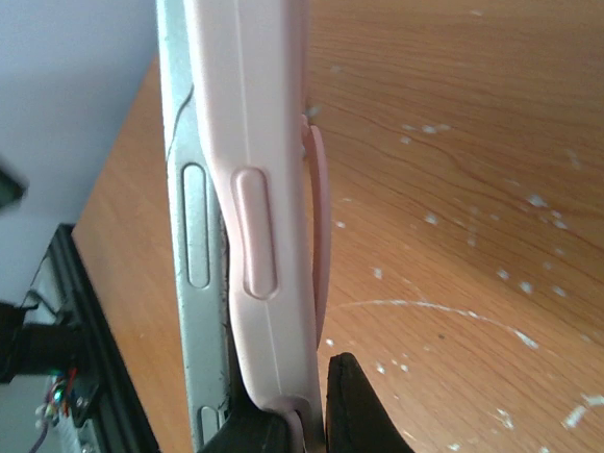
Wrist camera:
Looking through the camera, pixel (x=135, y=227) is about 51.4 centimeters away.
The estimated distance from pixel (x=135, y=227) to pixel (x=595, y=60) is 48.1 centimeters.
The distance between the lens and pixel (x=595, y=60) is 20.0 centimeters.
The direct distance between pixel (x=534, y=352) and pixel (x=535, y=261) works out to 4.2 centimeters.
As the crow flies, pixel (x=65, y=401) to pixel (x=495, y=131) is 54.3 centimeters.
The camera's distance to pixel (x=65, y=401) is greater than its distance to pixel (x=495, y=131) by 26.3 centimeters.
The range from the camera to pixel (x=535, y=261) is 19.4 centimeters.
